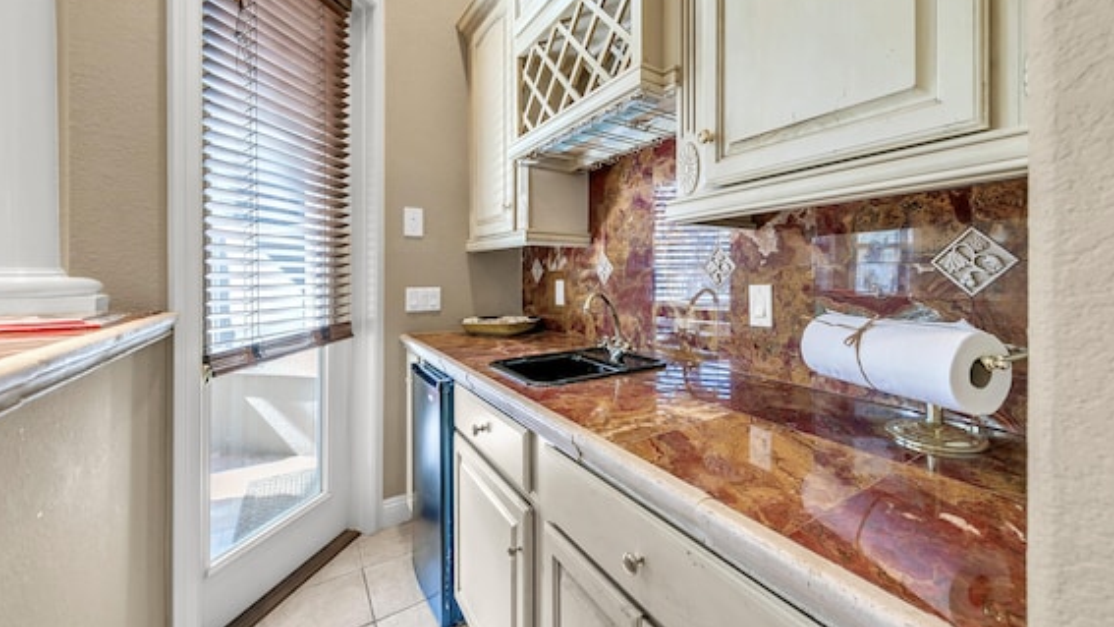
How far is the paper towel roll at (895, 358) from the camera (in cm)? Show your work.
Edge pixels: (804, 327), (1012, 381)
Actual span ≈ 31.8 cm
Span in the image = √((1012 − 804)² + (381 − 327)²) = 215 px
Focal length ≈ 460 px
Distance = focal length × actual span ÷ span in the image = 460 × 31.8 ÷ 215 = 68.0 cm
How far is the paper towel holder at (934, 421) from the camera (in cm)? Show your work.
Edge pixels: (897, 445), (1027, 350)
Actual span ≈ 26.2 cm
Span in the image = √((1027 − 897)² + (445 − 350)²) = 161 px
Distance = focal length × actual span ÷ span in the image = 460 × 26.2 ÷ 161 = 74.9 cm
